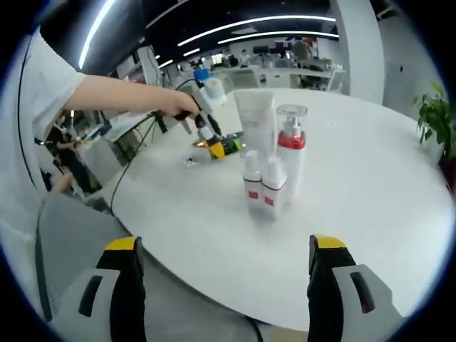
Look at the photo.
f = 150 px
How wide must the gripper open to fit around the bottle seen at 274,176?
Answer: It measures about 3.1 cm.
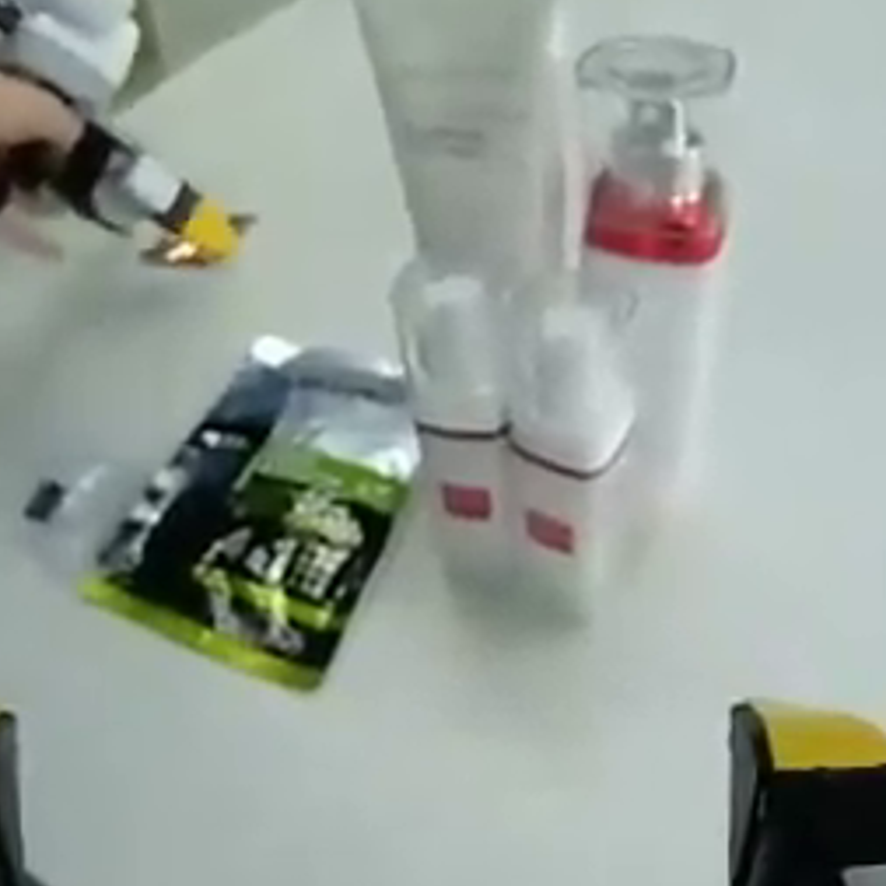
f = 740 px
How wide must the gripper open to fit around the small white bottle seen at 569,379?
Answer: It measures about 2.8 cm.
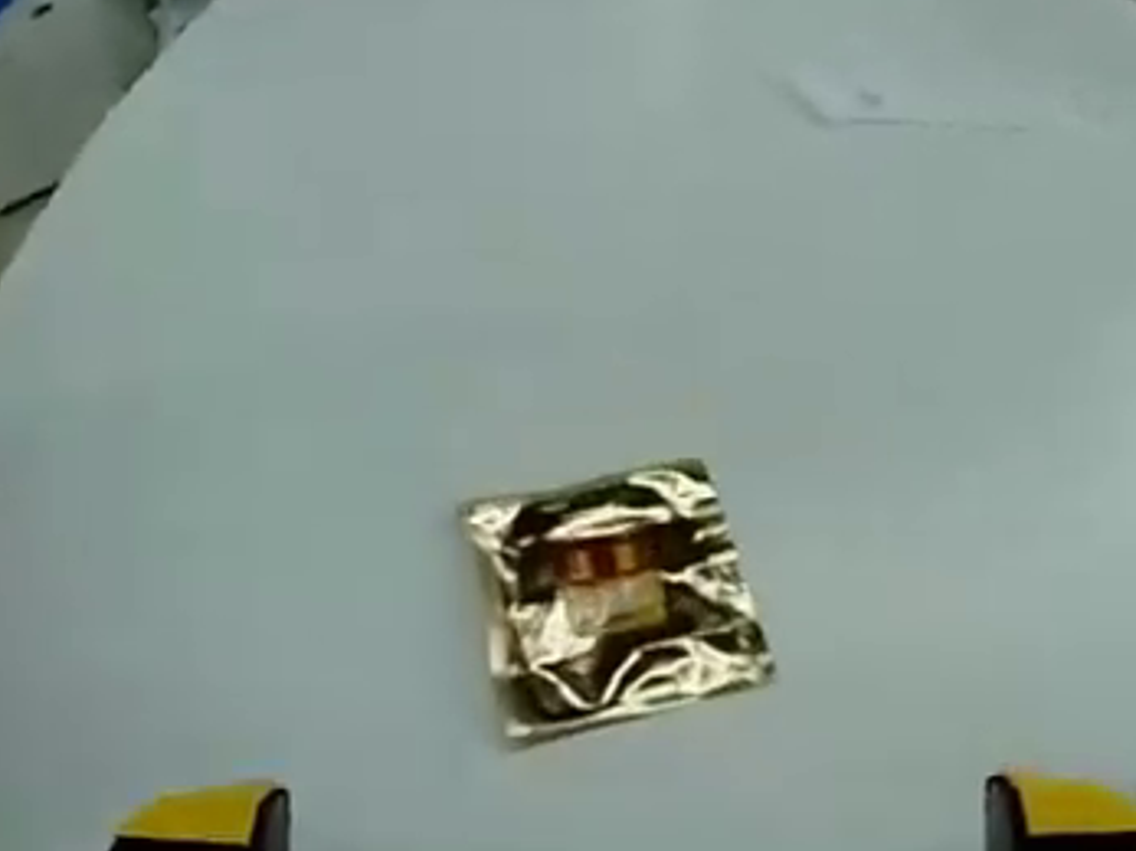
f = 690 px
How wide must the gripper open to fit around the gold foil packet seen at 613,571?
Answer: It measures about 6.2 cm.
